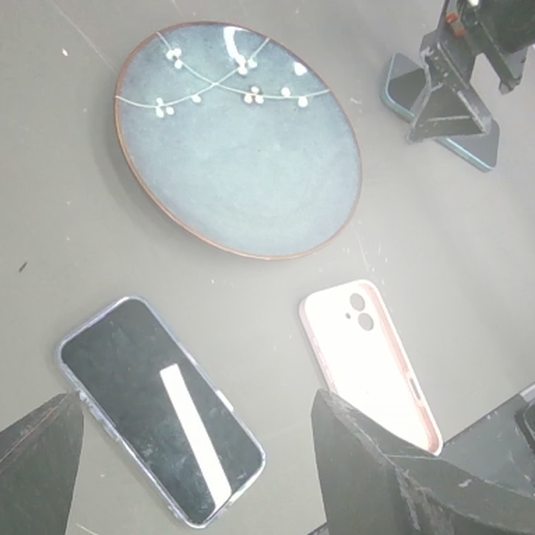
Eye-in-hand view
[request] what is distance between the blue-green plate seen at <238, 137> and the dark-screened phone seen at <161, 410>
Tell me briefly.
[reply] Roughly 23.3 cm in a straight line.
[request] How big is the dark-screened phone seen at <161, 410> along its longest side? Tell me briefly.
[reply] It measures roughly 14.9 cm.
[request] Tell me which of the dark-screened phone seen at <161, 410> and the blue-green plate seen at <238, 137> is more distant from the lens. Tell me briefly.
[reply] The blue-green plate, it's more distant.
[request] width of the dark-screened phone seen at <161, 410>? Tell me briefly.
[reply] 7.3 cm wide.
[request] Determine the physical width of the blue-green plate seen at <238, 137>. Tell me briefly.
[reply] Probably around 20.8 cm.
